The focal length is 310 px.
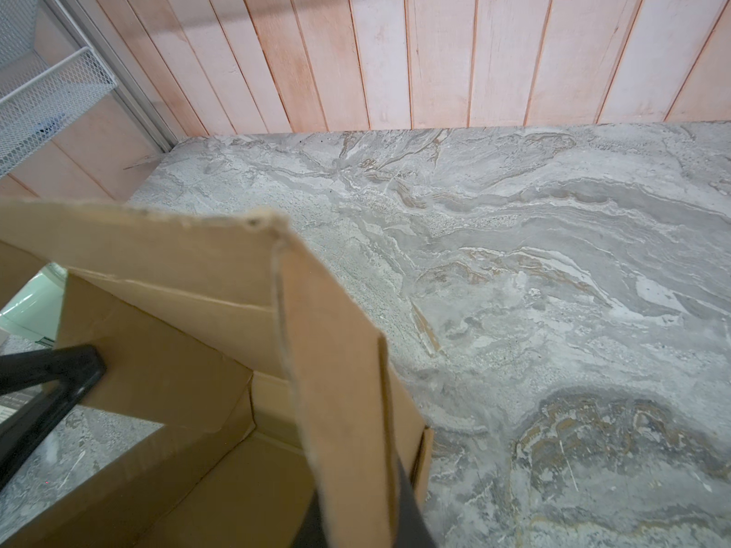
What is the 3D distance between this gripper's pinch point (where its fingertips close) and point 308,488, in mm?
149

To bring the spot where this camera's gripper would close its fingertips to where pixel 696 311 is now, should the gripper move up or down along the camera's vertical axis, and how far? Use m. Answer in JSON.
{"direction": "up", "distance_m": 0.022}

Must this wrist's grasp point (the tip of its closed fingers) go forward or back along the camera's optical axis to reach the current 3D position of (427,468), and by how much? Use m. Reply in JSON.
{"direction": "forward", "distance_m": 0.114}

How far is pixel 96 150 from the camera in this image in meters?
0.511

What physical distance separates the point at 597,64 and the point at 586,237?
0.186 m

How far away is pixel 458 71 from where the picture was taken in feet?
1.224

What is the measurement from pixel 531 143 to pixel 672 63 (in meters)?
0.136

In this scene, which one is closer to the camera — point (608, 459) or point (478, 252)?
point (608, 459)

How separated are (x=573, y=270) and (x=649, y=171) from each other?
0.145 m

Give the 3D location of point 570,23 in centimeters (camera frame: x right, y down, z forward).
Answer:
(20.9, -23.9, 31.0)

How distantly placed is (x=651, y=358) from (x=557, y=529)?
0.132 meters

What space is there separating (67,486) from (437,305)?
1.172 feet

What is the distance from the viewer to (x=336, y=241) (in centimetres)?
35.3

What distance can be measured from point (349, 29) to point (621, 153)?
33.9cm

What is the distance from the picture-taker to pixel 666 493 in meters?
0.189

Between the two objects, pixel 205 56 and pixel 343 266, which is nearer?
pixel 343 266

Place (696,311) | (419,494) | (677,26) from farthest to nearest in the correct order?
(677,26)
(696,311)
(419,494)

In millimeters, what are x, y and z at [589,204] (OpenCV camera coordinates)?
(222, -65, 307)

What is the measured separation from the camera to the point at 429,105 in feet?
1.355

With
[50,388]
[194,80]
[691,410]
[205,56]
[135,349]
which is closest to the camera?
[50,388]

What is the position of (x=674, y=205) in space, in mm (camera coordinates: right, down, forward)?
(285, -59, 287)

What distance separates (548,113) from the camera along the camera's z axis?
0.379 metres

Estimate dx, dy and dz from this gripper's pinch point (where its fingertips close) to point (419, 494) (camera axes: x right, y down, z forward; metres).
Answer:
(0.035, 0.076, 0.092)

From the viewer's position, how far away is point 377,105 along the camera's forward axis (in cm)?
43.4

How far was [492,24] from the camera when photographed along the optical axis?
32.8cm

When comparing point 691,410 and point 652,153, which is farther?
point 652,153

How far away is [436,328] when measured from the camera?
0.273 metres
